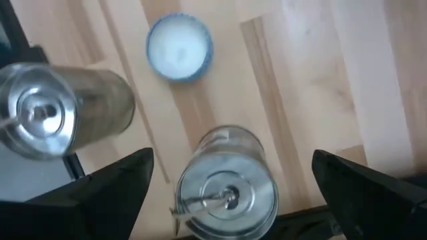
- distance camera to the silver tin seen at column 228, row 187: 15.9 cm
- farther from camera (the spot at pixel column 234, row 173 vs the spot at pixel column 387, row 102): the spot at pixel column 387, row 102
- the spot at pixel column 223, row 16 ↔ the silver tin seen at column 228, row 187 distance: 16.4 cm
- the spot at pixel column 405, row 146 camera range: 22.1 cm
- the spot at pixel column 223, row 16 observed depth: 21.7 cm
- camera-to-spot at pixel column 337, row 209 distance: 8.8 cm
